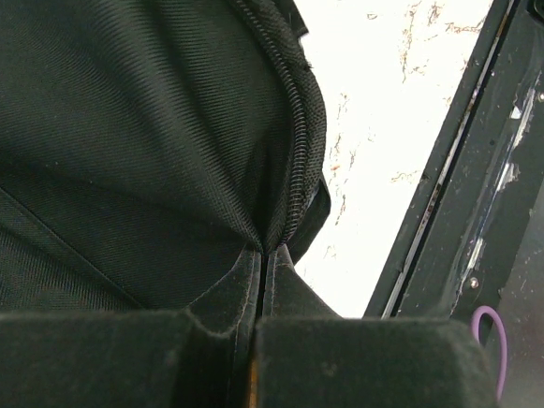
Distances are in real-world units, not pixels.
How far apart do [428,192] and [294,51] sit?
0.29 metres

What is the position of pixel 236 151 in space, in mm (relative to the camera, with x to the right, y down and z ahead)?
(-15, -22, 156)

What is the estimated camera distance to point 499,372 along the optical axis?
0.40 meters

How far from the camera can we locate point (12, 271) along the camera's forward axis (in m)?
0.22

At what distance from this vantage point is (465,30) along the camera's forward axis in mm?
393

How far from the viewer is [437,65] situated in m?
0.38

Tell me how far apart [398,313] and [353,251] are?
0.09 m

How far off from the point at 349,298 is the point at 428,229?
11.5 centimetres

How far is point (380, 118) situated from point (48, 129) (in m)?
0.29

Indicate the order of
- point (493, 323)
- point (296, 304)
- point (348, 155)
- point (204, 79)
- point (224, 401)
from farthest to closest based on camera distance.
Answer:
point (493, 323) → point (348, 155) → point (204, 79) → point (296, 304) → point (224, 401)

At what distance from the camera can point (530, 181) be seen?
41.9 centimetres

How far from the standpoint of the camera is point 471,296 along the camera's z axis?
38.9cm

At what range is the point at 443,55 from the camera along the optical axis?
38.3 centimetres

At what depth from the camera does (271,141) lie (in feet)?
0.53

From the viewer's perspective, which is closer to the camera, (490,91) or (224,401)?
(224,401)

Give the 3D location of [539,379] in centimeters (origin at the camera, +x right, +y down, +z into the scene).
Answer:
(31.9, 20.9, 42.0)

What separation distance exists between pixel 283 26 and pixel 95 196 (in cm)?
14.7

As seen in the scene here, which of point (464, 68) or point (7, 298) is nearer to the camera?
point (7, 298)

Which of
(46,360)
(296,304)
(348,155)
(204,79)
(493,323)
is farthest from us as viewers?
(493,323)

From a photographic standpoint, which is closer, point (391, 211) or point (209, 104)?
point (209, 104)

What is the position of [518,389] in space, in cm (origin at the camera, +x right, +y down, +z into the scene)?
(28.6, 21.6, 41.0)

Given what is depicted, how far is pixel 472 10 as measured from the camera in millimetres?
396

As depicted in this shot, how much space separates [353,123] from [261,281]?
0.905 feet
